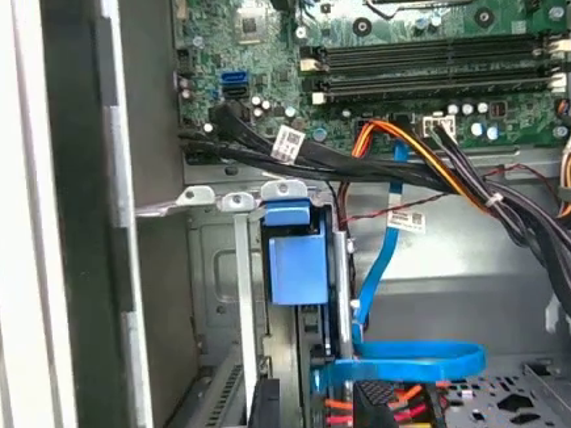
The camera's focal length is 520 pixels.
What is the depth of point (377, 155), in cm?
32.9
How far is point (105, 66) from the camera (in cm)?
18.8
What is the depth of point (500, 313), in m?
0.351
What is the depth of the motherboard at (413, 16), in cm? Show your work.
Physical size ≈ 24.6 cm
Opposite edges: (173, 16), (567, 16)
Size in pixels = 567 − 173 = 394 px
Distance = focal length × physical size / size in pixels = 520 × 24.6 / 394 = 32.5 cm
